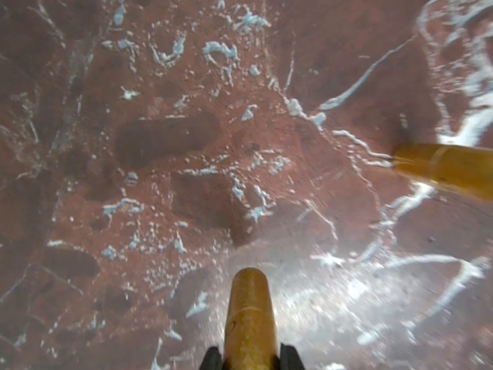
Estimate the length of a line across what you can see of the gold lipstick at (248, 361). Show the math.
Real size ≈ 1.6 cm
Opposite edges: (224, 362), (278, 360)
Size in the image = sqrt((278 - 224)^2 + (362 - 360)^2) = 54 px
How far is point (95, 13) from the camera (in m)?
0.14
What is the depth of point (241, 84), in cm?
15.1
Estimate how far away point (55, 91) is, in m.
0.14
